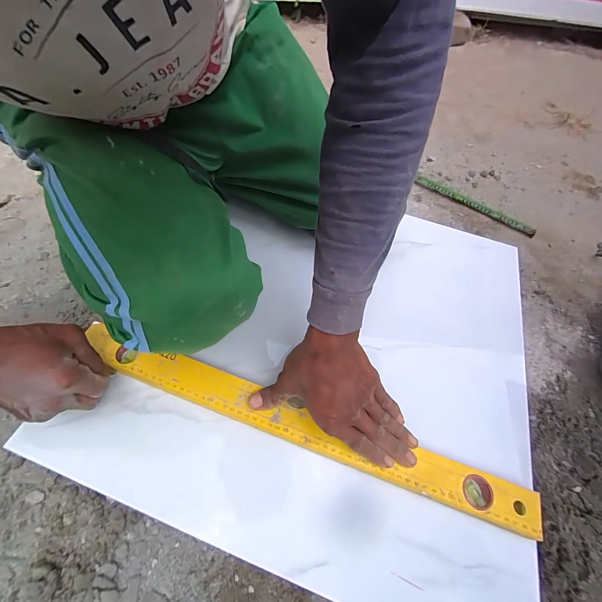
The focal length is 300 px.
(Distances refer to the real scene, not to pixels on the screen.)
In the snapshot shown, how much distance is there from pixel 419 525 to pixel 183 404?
1.043ft

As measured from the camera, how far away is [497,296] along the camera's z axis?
0.552m

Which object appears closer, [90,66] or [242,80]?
[90,66]

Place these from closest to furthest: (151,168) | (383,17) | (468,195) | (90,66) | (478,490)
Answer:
(383,17) → (90,66) → (151,168) → (478,490) → (468,195)

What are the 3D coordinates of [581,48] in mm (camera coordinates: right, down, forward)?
(1400, -1262, 1505)

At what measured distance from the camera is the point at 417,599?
0.312 meters

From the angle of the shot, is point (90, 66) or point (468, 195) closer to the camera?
point (90, 66)

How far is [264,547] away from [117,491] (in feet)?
0.564

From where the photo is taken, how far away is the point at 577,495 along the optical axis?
43.1 centimetres

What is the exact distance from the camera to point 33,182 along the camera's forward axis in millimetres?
770

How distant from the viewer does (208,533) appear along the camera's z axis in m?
0.322

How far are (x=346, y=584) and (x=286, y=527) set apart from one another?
2.99 inches

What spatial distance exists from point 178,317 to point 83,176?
16.4 centimetres

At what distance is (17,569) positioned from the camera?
346 mm

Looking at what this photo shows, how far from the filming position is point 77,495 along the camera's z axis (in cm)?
39.1

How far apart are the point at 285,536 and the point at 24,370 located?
12.31 inches

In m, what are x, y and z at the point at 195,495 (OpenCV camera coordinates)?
(-0.120, 0.220, 0.341)

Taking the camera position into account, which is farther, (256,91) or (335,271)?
(256,91)

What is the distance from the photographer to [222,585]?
1.199ft

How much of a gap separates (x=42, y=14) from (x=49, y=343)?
276 mm

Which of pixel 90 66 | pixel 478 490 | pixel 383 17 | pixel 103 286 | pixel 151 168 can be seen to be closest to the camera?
pixel 383 17

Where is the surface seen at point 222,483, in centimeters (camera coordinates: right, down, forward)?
(-9.1, 21.3, 35.1)

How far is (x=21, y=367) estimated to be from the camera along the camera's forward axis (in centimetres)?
28.8
